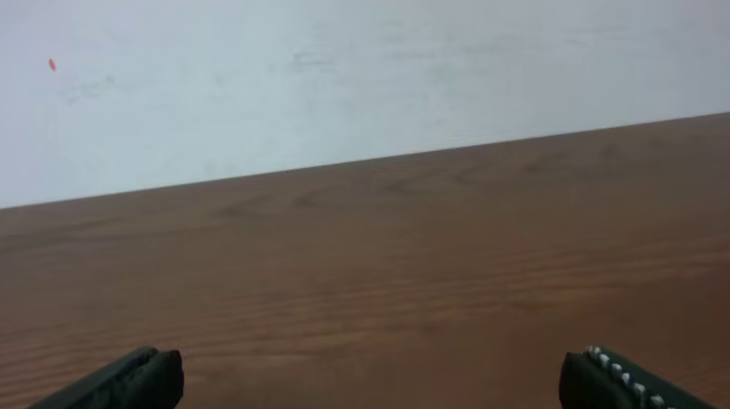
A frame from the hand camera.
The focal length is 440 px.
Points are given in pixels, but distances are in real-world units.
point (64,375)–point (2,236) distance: 276 mm
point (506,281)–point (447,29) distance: 361 mm
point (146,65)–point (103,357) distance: 347 mm
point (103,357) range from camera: 323 mm
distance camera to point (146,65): 521 mm
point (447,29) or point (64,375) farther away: point (447,29)
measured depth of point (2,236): 490 mm
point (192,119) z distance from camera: 557 mm
